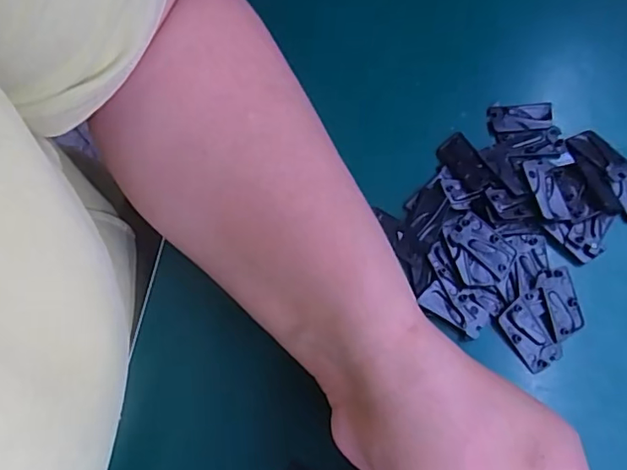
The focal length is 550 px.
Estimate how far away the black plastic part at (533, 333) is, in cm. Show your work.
Edges: (512, 302), (550, 364)
Real size ≈ 3.6 cm
Apparent size = √((550 - 512)² + (364 - 302)²) = 73 px
Depth = focal length · real size / apparent size = 550 · 3.6 / 73 = 27.1 cm
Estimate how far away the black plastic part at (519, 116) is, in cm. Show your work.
Edges: (487, 120), (552, 116)
Real size ≈ 3.6 cm
Apparent size = √((552 - 487)² + (120 - 116)²) = 65 px
Depth = focal length · real size / apparent size = 550 · 3.6 / 65 = 30.5 cm
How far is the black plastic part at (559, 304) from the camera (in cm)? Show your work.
Edges: (545, 270), (570, 336)
Real size ≈ 3.5 cm
Apparent size = √((570 - 545)² + (336 - 270)²) = 71 px
Depth = focal length · real size / apparent size = 550 · 3.5 / 71 = 27.1 cm
